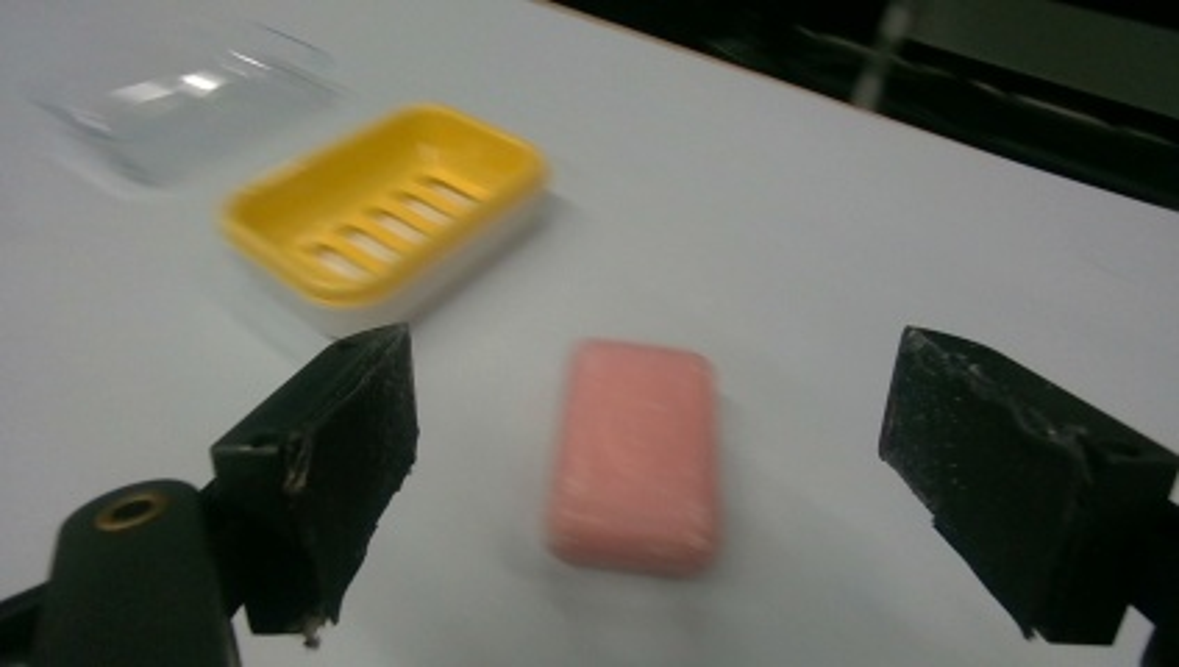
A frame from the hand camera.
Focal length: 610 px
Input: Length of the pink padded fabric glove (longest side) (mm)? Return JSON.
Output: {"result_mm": null}
Input: check: width of the pink rectangular soap bar < 30 millimetres? Return JSON.
Output: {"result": false}
